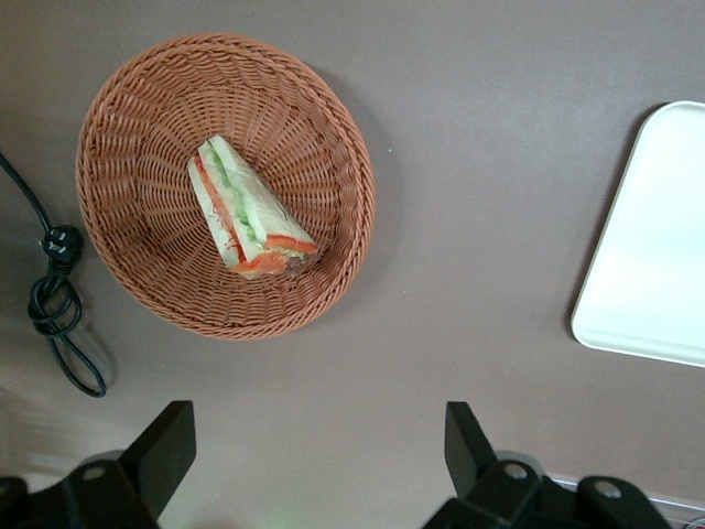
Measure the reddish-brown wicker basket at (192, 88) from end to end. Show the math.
Real size ~ 28.8 cm
Endpoints: (114, 74), (338, 298)
Size in the image = sqrt((338 - 114)**2 + (298 - 74)**2) = 317 px
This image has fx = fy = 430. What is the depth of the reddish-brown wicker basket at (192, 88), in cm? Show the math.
Depth = focal length * real size / size in the image = 430 * 28.8 / 317 = 39.1 cm
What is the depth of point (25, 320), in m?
0.529
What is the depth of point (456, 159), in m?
0.436
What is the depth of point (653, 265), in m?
0.457
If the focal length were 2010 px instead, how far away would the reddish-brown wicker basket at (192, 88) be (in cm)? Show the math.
Depth = focal length * real size / size in the image = 2010 * 28.8 / 317 = 182.6 cm
